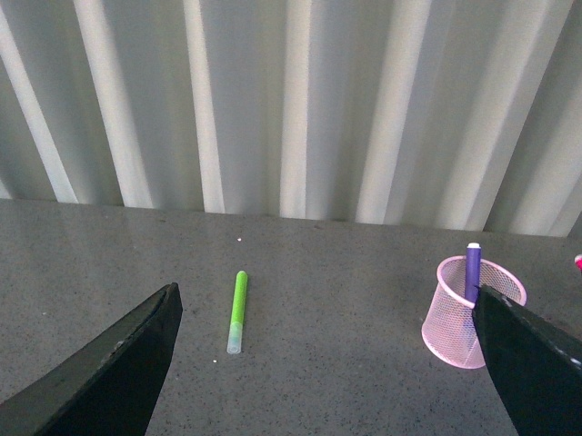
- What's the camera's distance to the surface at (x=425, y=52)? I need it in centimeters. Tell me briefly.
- It's roughly 51.5 cm from the lens.
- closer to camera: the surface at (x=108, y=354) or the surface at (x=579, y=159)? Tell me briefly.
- The surface at (x=108, y=354), it seems.
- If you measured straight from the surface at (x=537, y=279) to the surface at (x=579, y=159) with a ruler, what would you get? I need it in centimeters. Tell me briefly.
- Best guess: 20.7 cm.
